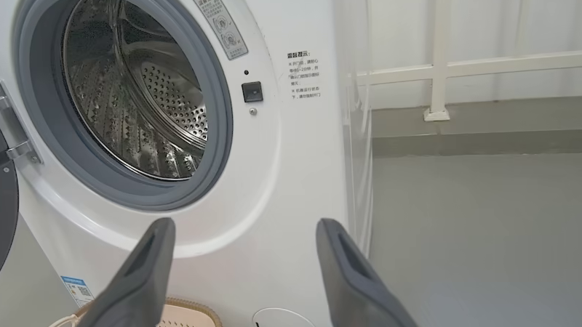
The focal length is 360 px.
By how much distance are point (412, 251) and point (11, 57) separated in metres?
0.768

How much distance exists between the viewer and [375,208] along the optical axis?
88.9cm

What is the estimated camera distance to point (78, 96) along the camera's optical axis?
1.749 feet

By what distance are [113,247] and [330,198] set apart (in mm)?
360

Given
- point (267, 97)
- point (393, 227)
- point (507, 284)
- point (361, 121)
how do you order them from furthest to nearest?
point (393, 227), point (507, 284), point (361, 121), point (267, 97)

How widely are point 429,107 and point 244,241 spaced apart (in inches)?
32.31

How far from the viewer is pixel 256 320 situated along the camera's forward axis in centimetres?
53.1

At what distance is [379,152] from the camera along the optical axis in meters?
1.074

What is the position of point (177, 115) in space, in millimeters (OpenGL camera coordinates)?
(-247, 106, -750)

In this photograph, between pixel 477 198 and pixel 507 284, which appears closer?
pixel 507 284

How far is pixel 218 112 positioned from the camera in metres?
0.393

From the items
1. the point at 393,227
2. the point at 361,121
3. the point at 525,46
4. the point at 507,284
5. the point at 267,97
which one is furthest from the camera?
the point at 525,46

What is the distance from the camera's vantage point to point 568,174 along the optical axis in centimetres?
93.4

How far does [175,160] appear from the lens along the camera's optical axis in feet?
2.379

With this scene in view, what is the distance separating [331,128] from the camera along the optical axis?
0.359 metres

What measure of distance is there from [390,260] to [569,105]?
28.41 inches

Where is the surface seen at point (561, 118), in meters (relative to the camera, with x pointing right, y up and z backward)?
(0.686, 0.116, -1.014)

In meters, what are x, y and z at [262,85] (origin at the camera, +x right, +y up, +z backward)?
(-0.030, 0.081, -0.369)

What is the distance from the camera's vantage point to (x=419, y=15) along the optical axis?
0.995 m

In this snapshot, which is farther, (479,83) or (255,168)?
(479,83)

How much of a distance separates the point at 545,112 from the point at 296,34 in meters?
0.982

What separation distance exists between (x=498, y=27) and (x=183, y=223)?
0.955 m

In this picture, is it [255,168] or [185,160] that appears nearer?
[255,168]
